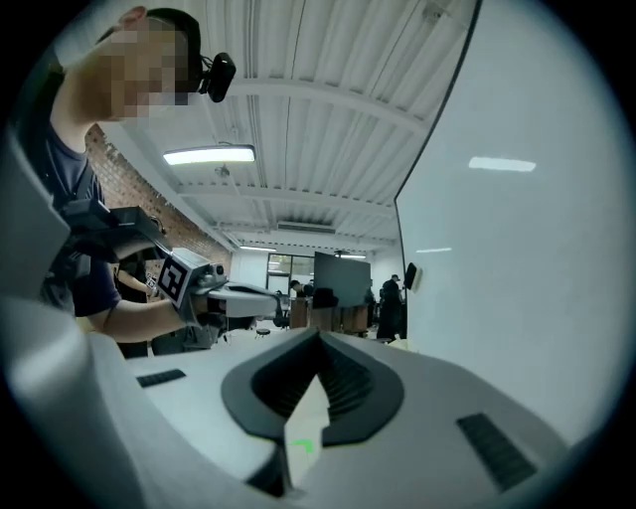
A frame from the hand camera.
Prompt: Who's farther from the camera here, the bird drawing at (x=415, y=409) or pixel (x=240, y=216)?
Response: no bird drawing in view

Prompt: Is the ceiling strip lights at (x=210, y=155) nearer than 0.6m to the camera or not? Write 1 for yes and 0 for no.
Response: 0

